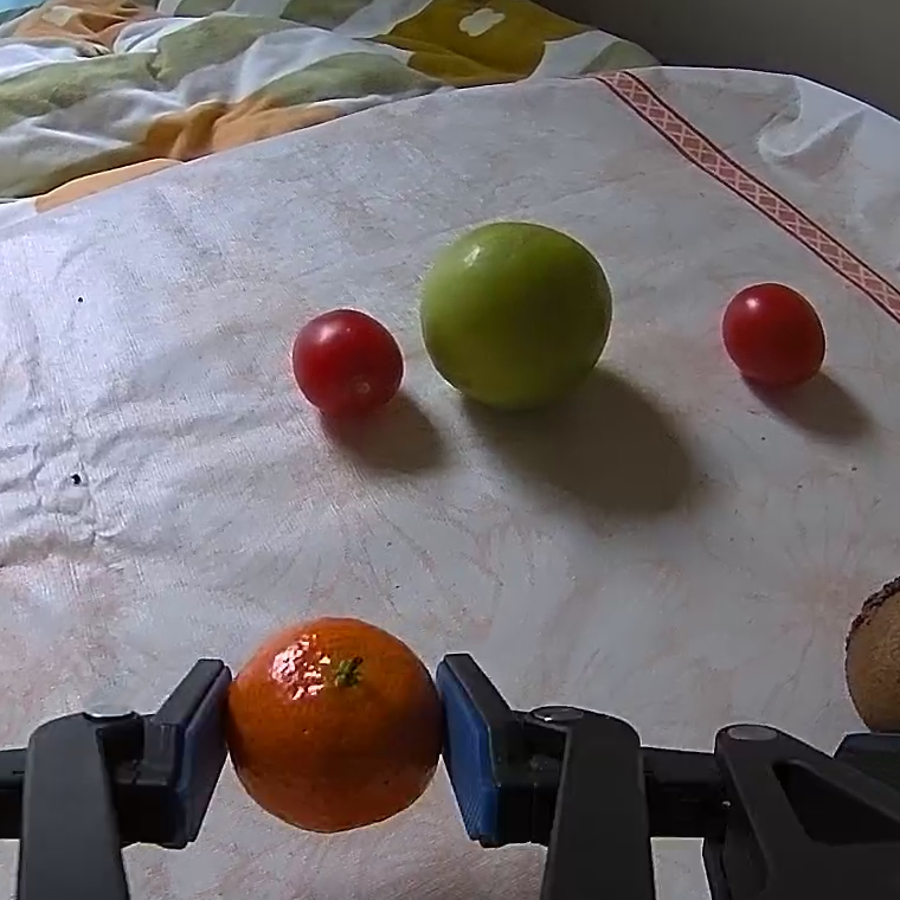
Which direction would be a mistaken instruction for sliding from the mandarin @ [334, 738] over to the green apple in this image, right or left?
Left

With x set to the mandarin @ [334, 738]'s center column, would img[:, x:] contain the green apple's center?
Yes

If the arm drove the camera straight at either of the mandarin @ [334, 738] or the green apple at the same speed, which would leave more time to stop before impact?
The green apple

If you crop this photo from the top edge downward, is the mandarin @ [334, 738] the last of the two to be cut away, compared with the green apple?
Yes

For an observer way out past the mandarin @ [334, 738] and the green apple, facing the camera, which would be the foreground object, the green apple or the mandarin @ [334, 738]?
The green apple

